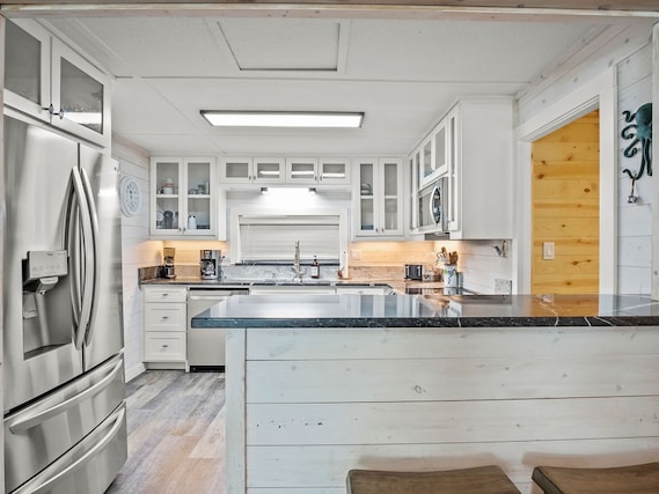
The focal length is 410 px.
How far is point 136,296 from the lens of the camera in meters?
4.16

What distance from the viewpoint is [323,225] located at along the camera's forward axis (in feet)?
15.2

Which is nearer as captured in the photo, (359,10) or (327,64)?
(359,10)

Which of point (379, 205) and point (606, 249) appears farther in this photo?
point (379, 205)

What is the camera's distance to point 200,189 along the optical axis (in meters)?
4.54

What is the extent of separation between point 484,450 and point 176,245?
424 centimetres

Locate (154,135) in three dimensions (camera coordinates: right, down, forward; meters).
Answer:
(-1.57, -1.00, 3.72)

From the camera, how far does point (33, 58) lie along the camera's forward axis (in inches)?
68.8

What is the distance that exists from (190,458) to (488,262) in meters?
2.44

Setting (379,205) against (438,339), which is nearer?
(438,339)

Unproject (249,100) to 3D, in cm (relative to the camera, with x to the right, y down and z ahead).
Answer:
(-53, -98, 273)

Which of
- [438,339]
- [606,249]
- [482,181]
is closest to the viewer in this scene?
[438,339]

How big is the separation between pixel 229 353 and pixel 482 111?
2.27 metres

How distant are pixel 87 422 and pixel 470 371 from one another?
1.74 metres

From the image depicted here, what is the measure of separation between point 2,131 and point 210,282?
2.95m

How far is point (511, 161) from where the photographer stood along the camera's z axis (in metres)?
2.68

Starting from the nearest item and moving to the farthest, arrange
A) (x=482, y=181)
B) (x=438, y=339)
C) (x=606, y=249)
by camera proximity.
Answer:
(x=438, y=339) < (x=606, y=249) < (x=482, y=181)

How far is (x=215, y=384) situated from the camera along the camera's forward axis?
12.7 ft

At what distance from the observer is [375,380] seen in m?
1.29

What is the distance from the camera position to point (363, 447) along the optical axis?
4.24 ft

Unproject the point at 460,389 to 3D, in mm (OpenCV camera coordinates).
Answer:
(417, 453, 1293)

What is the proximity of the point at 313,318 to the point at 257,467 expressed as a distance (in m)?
0.51

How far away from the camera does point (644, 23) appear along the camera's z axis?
152 centimetres
